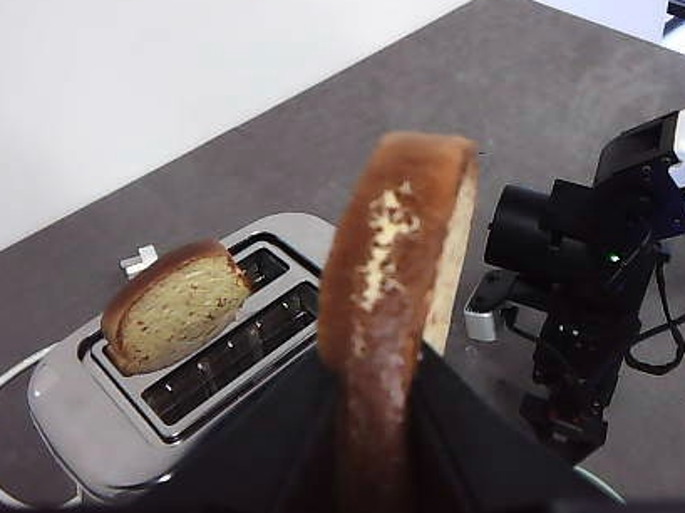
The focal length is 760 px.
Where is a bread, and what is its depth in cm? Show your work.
Location: (181, 302)
Endpoints: (108, 356), (233, 262)
Apparent size = sqrt((233 - 108)^2 + (356 - 262)^2) = 156 px
Physical size ≈ 10.5 cm
Depth = focal length * physical size / apparent size = 760 * 10.5 / 156 = 51.2 cm
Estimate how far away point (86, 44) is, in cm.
85.7
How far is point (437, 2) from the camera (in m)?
1.238
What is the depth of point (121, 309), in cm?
51.3
